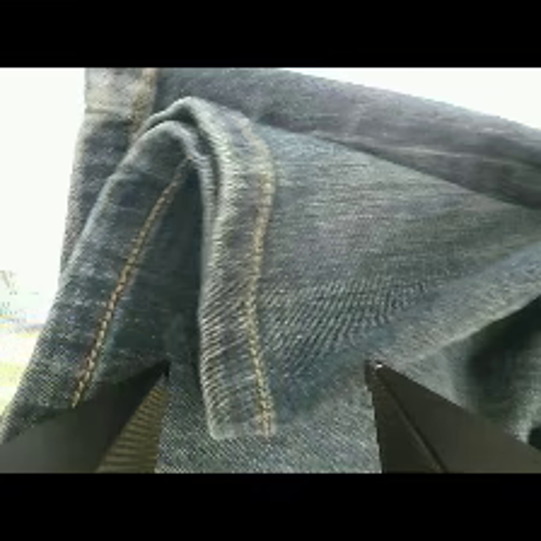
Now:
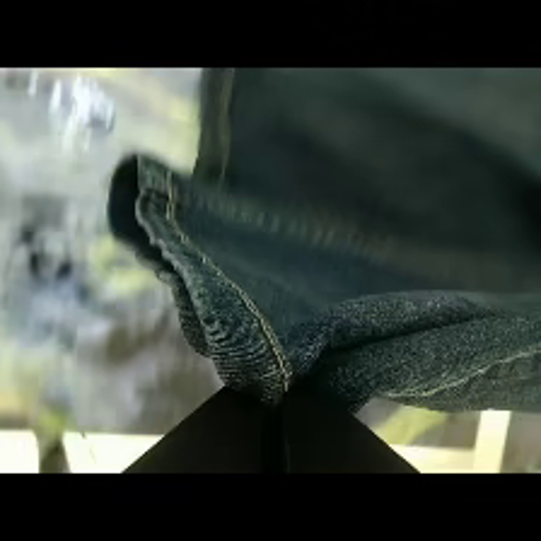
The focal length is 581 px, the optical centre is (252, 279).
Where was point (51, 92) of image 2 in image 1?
out of view
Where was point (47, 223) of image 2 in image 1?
out of view
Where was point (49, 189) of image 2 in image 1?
out of view
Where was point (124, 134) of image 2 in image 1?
out of view
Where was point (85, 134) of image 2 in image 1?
out of view
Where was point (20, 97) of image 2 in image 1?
out of view
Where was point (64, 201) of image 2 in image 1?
out of view
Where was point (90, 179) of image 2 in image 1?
out of view
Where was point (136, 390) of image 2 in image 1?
out of view
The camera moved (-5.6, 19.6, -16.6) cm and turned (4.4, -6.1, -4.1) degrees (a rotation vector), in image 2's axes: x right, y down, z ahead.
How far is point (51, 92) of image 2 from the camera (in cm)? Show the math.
In image 1: out of view, so can't triangulate
Estimated depth ~ 31.9 cm
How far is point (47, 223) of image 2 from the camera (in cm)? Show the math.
In image 1: out of view, so can't triangulate
Estimated depth ~ 32.3 cm
